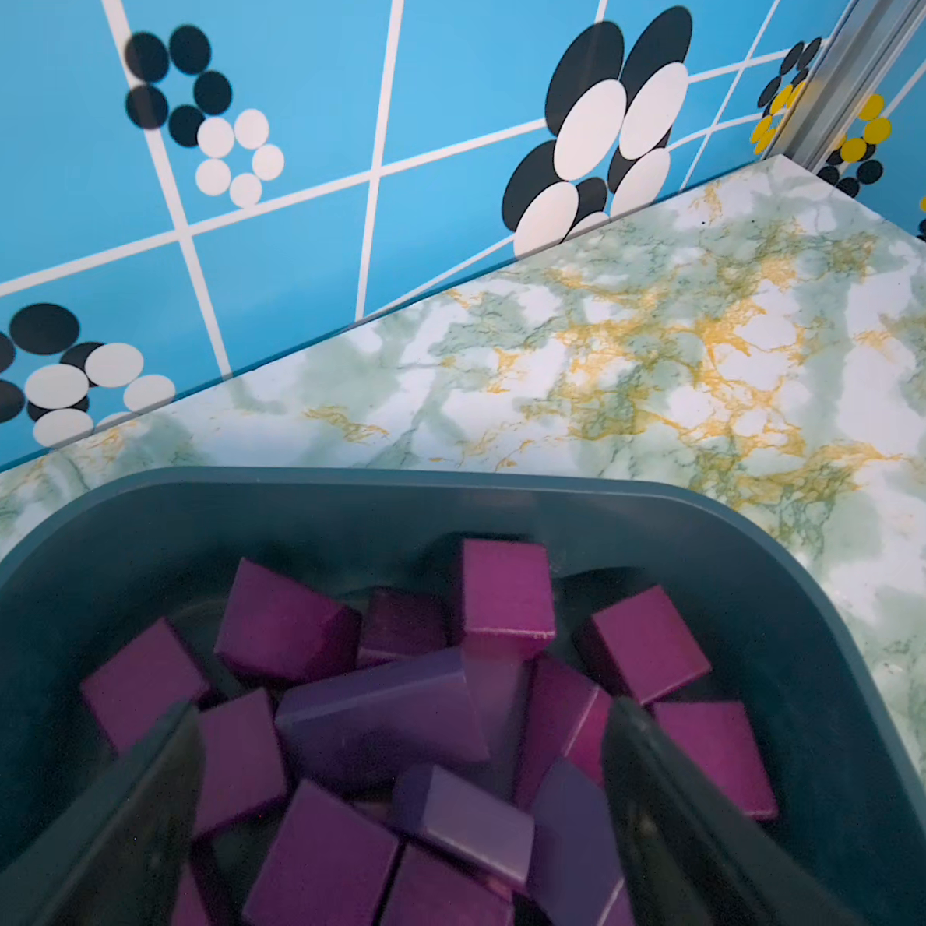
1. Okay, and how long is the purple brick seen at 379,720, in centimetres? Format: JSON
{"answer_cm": 5.9}
